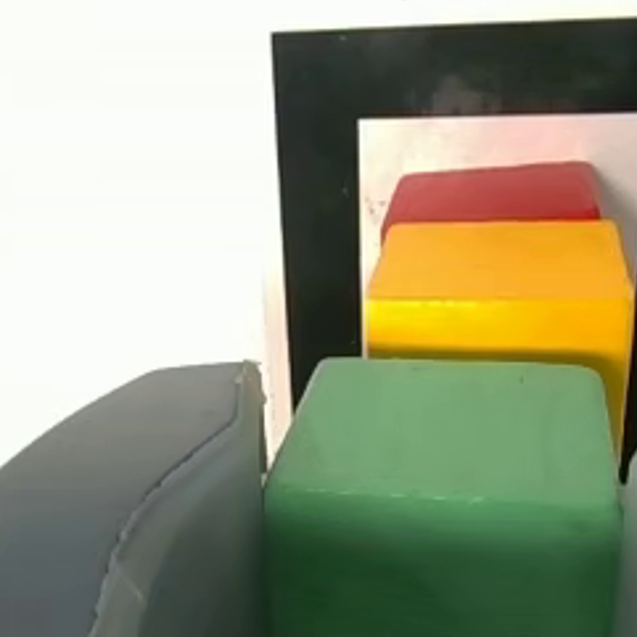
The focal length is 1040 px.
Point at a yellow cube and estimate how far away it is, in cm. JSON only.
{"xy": [556, 297], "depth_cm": 14.5}
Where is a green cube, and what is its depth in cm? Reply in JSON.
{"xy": [442, 514], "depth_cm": 11.1}
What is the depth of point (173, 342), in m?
0.257
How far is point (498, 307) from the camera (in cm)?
14.6
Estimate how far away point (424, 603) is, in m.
0.115
